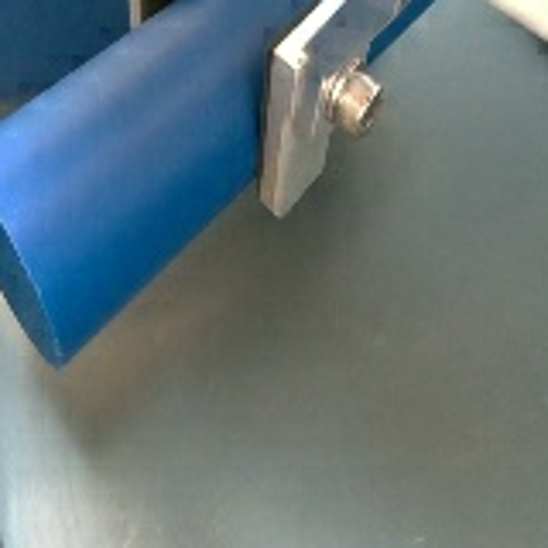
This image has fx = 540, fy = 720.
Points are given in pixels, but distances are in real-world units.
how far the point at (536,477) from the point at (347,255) 7.2 centimeters
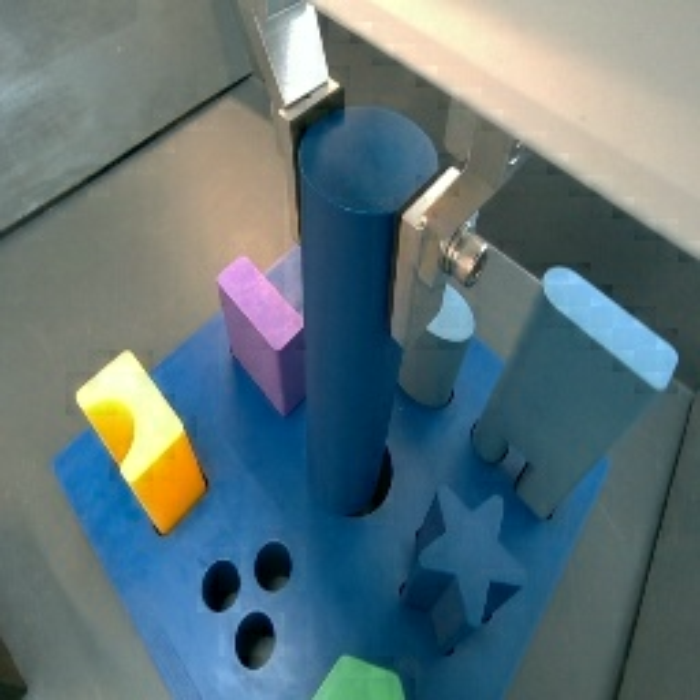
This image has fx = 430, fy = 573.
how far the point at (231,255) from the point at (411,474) 22.6 centimeters
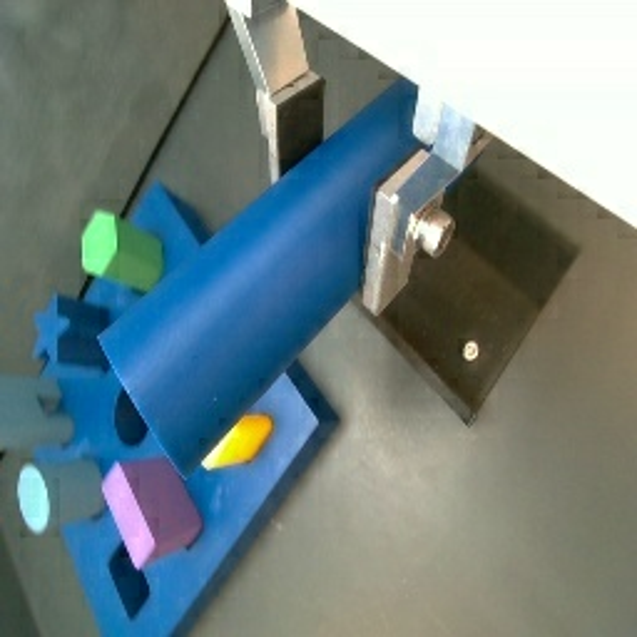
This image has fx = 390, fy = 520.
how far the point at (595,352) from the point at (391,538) 17.1 centimeters
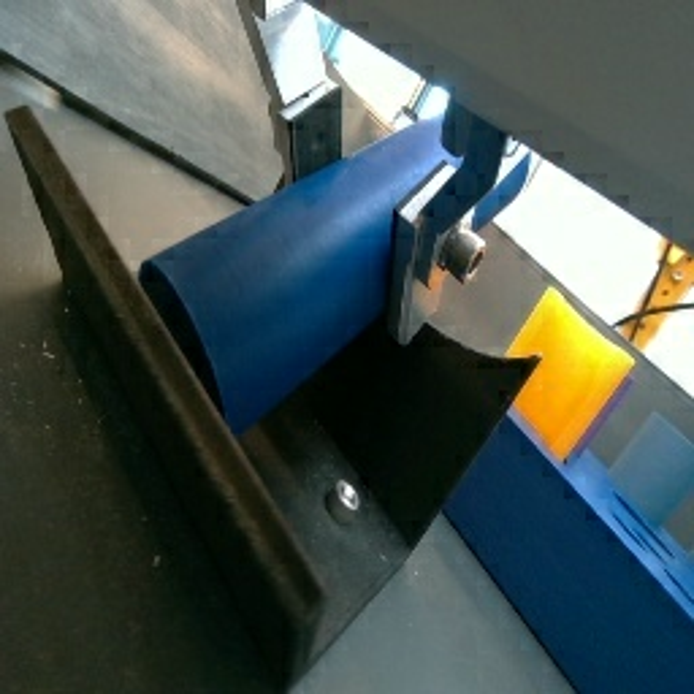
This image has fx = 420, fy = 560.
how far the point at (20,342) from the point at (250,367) 6.3 centimeters
